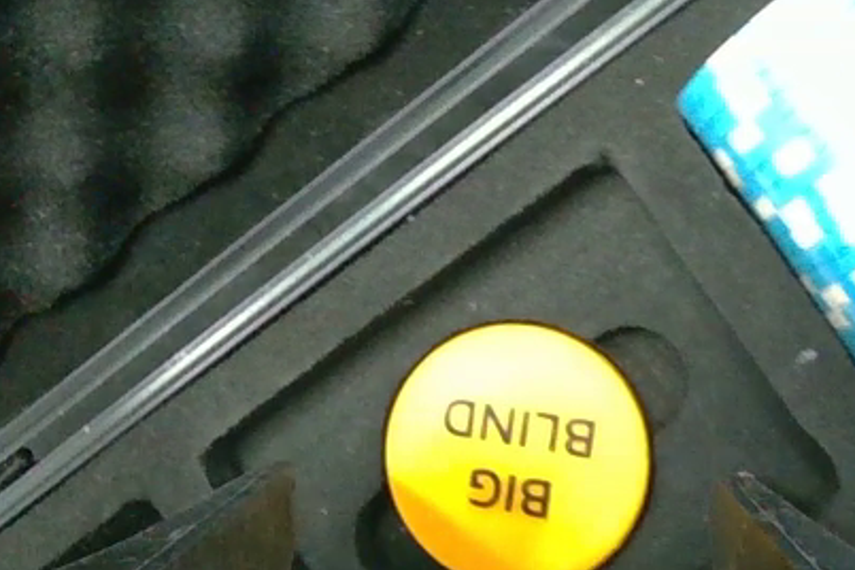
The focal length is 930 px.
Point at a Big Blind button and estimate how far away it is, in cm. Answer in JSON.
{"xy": [517, 458], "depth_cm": 16.7}
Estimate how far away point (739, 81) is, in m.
0.131
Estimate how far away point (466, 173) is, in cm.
15.3
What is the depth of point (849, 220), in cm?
12.9
